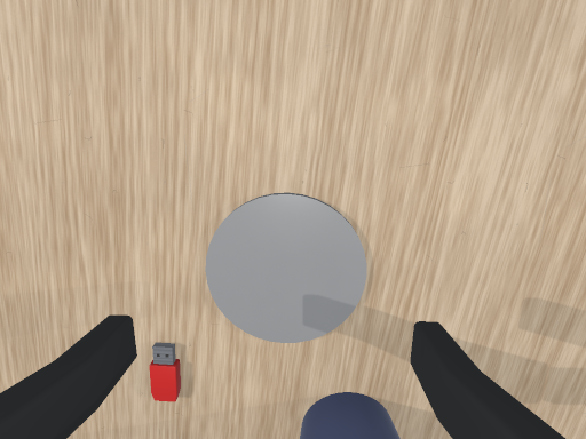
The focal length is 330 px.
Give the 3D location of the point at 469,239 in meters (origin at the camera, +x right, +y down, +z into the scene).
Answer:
(0.096, 0.011, 0.181)

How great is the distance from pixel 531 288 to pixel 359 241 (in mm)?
103

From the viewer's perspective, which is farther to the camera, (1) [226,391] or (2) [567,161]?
(1) [226,391]

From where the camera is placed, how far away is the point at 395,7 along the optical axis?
15.3 cm

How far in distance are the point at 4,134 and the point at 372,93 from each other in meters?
0.190

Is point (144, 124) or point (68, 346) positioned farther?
point (68, 346)

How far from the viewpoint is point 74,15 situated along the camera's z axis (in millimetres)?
157

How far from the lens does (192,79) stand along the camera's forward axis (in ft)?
0.536

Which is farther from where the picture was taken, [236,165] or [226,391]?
[226,391]

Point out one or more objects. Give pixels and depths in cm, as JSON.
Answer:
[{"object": "coaster", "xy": [286, 268], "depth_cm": 18.4}, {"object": "plug", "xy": [165, 373], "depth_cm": 20.1}]

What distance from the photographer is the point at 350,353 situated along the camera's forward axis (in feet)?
0.663

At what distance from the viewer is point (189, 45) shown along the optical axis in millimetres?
159

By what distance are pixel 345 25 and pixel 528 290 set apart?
173 mm

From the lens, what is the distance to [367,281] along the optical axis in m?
0.189

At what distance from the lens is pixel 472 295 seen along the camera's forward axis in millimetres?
190

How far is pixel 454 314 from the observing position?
193 mm

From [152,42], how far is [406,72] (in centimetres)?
12.3

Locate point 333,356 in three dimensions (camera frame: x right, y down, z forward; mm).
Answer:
(25, 83, 203)
